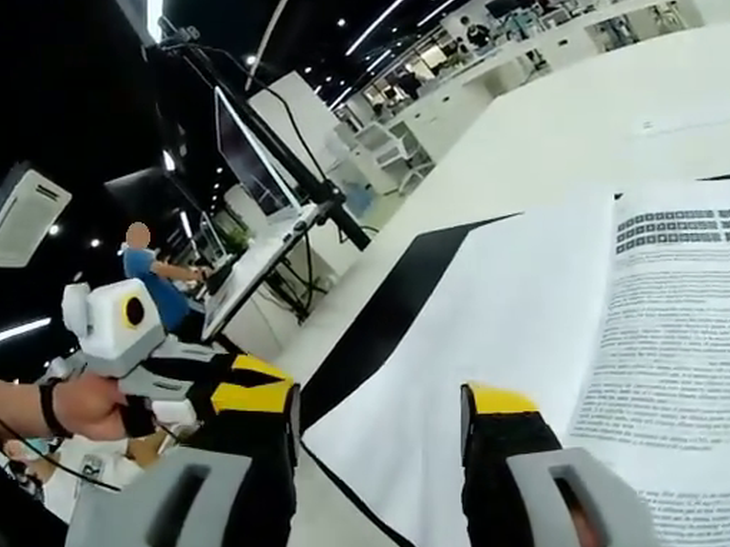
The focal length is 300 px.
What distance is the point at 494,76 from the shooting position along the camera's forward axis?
91.28 inches

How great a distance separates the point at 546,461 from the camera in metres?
0.05

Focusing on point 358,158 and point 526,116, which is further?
point 358,158

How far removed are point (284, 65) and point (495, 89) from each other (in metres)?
3.36

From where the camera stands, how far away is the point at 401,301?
34.6 centimetres

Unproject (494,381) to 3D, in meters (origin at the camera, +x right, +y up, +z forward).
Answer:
(0.085, -0.072, 0.178)

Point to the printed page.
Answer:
(686, 321)

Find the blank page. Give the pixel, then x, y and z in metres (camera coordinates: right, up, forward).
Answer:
[477, 321], at (0.091, -0.040, 0.234)

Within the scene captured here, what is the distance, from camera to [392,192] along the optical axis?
11.264ft

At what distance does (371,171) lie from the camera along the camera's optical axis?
3.38 m

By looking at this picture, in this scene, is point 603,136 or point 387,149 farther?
point 387,149

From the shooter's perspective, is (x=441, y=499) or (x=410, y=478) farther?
(x=410, y=478)

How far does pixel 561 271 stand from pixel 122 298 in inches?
13.32

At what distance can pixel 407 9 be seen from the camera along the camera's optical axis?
391.6 centimetres

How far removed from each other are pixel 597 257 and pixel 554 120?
0.38m

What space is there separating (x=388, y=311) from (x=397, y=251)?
0.14 metres

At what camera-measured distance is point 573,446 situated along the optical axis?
10.6 cm

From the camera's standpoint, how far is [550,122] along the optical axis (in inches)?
16.26

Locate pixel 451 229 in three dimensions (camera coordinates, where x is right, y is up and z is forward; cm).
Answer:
(11.6, 5.8, 39.1)
